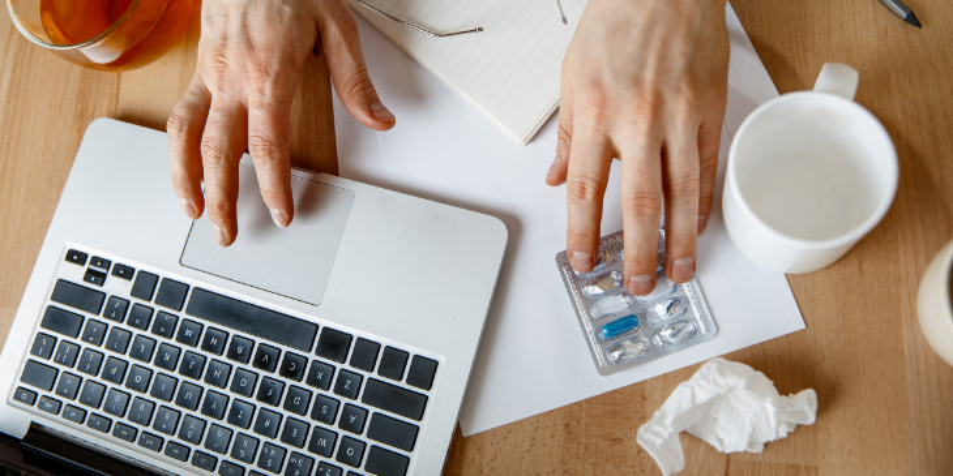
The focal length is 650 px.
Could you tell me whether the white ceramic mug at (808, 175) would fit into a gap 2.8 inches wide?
No
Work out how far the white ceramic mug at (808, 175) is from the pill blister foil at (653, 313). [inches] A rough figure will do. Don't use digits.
Five inches
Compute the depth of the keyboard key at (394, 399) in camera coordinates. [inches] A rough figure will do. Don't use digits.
Fifteen inches
